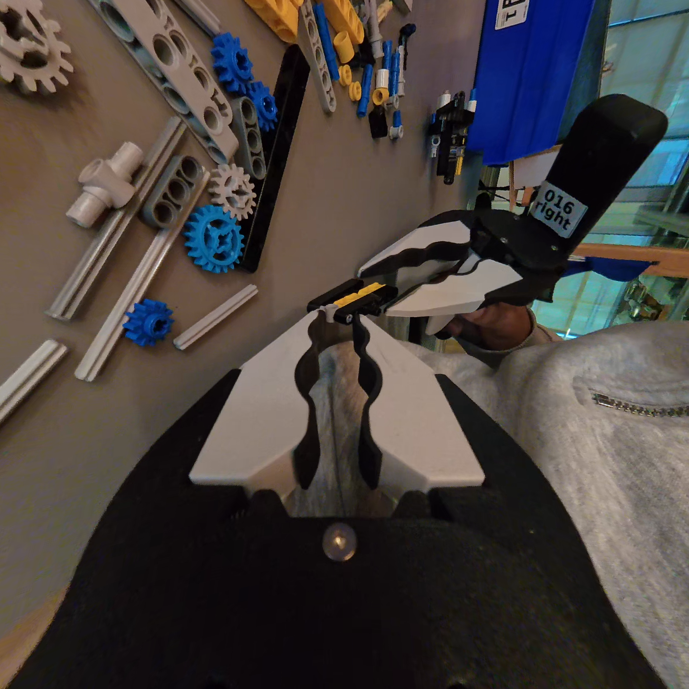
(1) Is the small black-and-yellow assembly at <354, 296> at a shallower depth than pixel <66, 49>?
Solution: no
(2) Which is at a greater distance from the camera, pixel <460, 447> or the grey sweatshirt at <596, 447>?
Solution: the grey sweatshirt at <596, 447>
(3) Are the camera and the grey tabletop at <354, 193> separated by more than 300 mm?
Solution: no
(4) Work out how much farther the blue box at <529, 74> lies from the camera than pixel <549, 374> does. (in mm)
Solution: approx. 110 mm
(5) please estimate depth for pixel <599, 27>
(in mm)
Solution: approx. 311 mm
